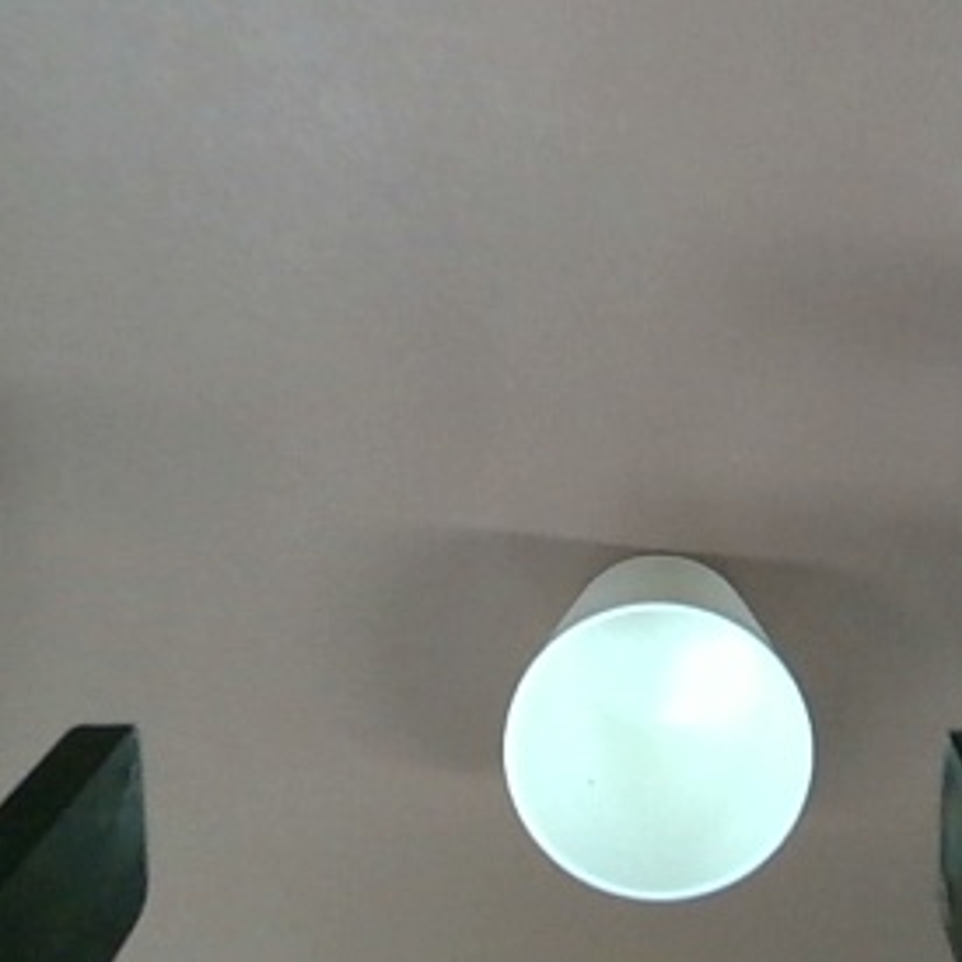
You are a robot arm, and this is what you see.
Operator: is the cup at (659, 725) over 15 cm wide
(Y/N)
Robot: N.
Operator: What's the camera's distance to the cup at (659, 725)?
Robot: I'd say 34.6 cm.
